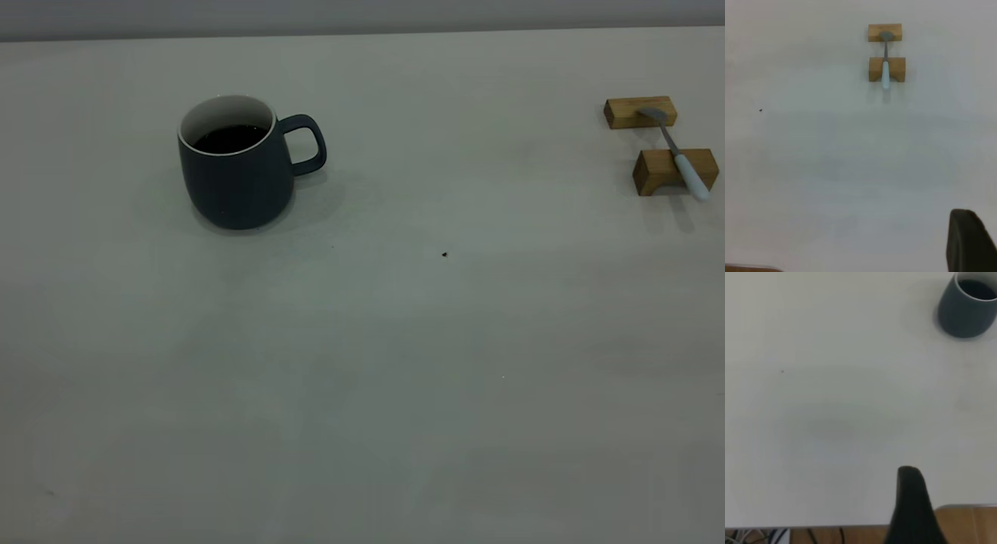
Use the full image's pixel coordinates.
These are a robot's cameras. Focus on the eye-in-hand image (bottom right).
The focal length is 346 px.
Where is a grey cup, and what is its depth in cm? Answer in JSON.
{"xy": [966, 314], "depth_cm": 53.8}
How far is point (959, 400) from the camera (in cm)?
54.6
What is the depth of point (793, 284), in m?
0.639
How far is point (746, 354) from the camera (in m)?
0.571
